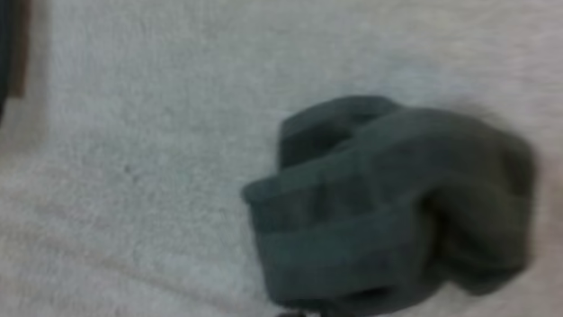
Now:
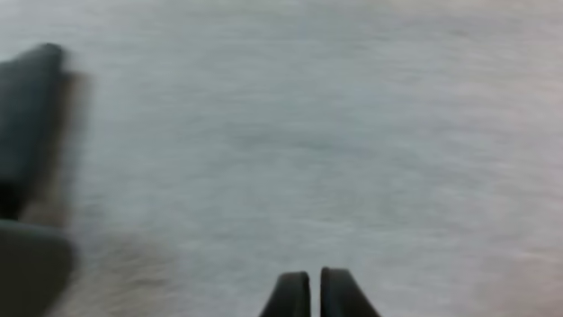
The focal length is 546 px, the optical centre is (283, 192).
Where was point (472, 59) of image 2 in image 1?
out of view
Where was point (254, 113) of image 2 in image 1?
out of view
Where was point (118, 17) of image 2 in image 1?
out of view
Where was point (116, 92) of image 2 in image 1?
out of view
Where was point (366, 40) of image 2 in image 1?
out of view
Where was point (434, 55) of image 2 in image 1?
out of view
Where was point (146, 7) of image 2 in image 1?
out of view
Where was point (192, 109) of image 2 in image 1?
out of view
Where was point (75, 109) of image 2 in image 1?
out of view
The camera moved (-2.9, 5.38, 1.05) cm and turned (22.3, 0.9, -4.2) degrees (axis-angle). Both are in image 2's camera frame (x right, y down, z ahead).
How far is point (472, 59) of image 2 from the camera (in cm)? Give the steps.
In image 1: out of view, so can't triangulate
Depth ≈ 41.9 cm
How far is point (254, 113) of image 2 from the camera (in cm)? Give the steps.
In image 1: out of view, so can't triangulate
Depth ≈ 46.0 cm
